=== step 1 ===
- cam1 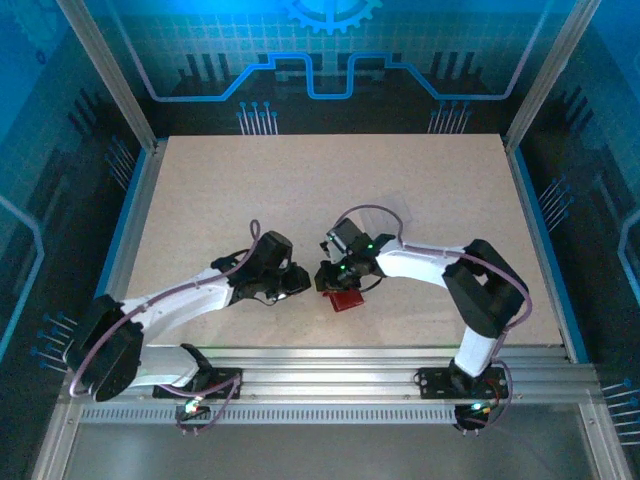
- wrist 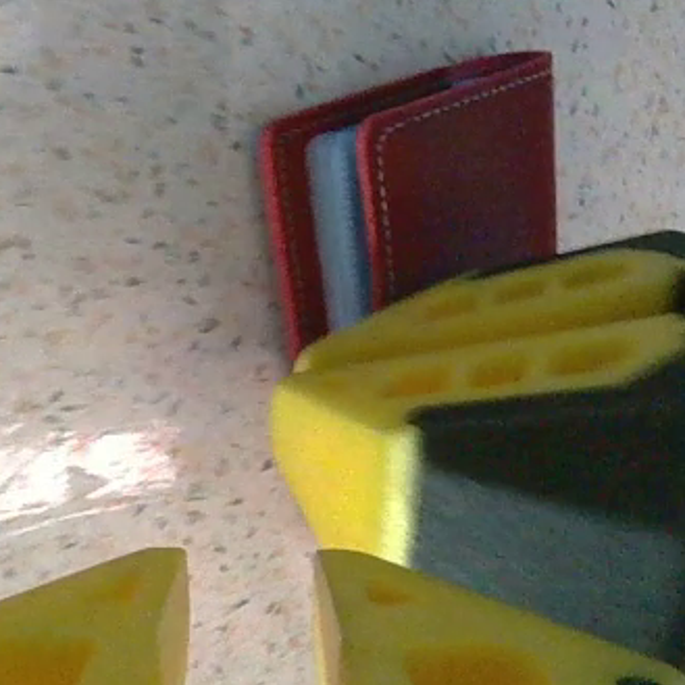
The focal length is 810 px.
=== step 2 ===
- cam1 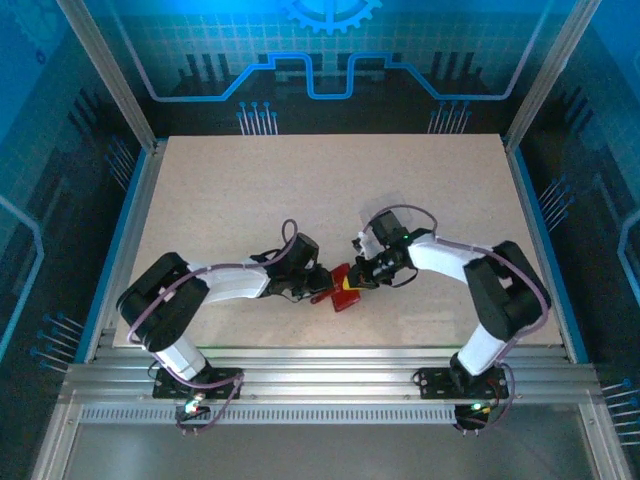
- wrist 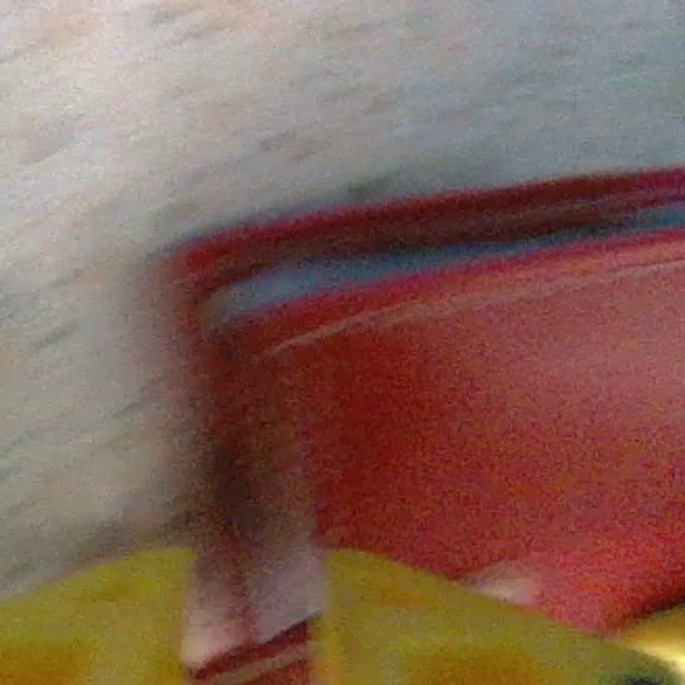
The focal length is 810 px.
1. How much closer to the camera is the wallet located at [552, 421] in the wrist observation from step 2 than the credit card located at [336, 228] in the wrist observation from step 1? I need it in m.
0.073 metres.
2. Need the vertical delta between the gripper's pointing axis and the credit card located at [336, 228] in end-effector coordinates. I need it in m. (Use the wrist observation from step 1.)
0.009 metres up.
